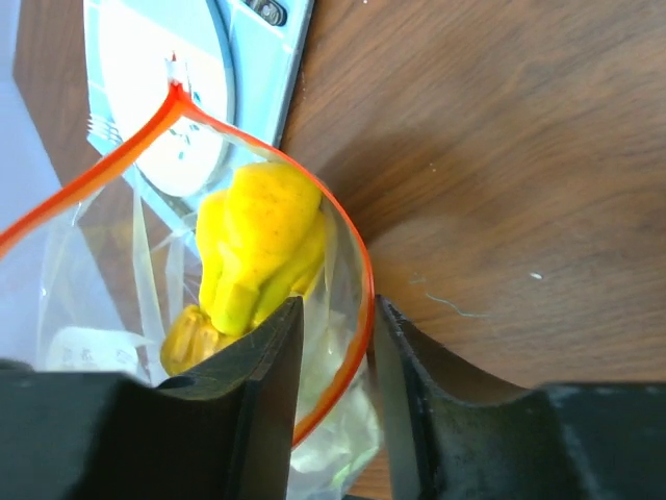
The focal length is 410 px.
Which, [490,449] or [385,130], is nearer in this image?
[490,449]

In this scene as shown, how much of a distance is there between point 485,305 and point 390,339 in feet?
0.480

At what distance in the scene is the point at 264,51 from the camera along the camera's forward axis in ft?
0.914

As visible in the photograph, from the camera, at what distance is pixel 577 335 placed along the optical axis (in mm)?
204

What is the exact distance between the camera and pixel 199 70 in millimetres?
323

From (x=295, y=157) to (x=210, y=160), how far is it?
9.5cm

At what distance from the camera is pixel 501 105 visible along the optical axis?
195 millimetres

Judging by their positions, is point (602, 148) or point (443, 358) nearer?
point (443, 358)

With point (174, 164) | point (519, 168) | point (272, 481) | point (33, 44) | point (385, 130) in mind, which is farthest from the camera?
point (33, 44)

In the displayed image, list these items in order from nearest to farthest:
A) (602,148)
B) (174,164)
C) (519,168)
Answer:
(602,148)
(519,168)
(174,164)

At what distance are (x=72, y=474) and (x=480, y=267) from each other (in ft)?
0.725

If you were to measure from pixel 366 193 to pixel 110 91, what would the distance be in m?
0.330

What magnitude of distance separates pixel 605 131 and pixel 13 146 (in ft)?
2.718

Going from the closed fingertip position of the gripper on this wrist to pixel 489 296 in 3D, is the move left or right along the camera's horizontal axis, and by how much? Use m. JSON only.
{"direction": "right", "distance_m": 0.085}

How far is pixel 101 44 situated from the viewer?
15.91 inches

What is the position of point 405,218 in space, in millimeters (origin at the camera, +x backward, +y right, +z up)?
(-250, 39, 23)

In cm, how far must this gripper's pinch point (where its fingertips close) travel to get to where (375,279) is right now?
13.3

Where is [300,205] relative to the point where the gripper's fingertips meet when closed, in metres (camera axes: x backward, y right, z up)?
(-0.043, -0.018, 0.042)

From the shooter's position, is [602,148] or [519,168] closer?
[602,148]

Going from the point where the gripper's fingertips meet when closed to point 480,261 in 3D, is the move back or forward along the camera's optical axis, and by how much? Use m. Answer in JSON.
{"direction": "forward", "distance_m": 0.077}

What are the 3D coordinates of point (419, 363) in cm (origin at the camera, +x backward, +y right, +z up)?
(-8.5, 1.6, -2.2)

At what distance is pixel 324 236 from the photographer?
0.677 feet

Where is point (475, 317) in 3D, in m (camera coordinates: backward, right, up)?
(-0.239, 0.078, -0.035)

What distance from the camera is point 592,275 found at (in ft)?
0.628

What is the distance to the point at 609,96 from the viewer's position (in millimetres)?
167

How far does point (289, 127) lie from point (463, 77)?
0.131 m

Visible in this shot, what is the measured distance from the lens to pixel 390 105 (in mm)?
233
